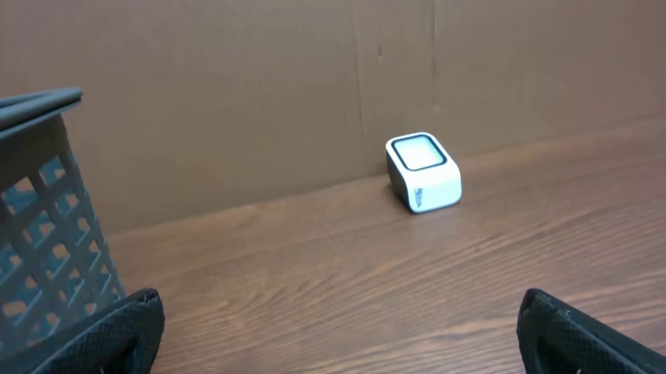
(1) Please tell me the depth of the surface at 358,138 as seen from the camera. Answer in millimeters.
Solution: 652 mm.
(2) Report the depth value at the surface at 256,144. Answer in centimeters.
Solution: 62.8 cm.
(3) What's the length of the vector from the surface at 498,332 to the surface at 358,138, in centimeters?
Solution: 41.7 cm.
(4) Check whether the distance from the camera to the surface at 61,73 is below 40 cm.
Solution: No.
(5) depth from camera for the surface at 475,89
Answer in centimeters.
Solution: 64.8 cm.
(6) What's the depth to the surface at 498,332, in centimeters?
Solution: 32.8 cm.
